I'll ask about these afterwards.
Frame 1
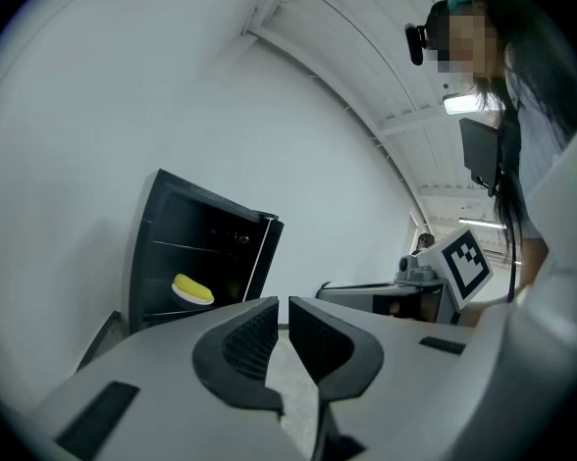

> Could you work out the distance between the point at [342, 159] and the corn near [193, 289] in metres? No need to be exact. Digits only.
1.8
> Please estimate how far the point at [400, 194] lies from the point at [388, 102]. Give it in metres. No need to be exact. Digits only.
1.9
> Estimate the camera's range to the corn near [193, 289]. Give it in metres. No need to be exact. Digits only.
0.5
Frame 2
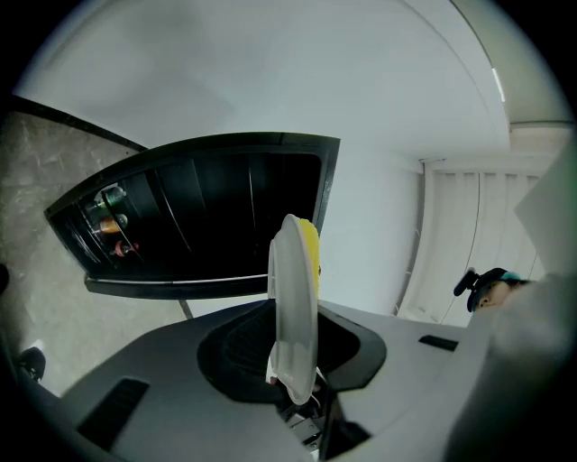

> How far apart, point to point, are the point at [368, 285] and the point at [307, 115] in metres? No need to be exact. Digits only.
1.7
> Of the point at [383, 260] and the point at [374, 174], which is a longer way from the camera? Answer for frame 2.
point at [383, 260]
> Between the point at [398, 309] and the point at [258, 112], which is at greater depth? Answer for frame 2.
point at [398, 309]
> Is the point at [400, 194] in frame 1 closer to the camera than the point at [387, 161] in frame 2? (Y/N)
N.
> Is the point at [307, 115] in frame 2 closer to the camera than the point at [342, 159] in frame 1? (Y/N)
Y.
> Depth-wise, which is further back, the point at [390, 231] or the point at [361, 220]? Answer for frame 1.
point at [390, 231]
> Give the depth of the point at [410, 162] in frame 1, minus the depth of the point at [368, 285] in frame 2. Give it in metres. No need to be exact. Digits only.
1.0
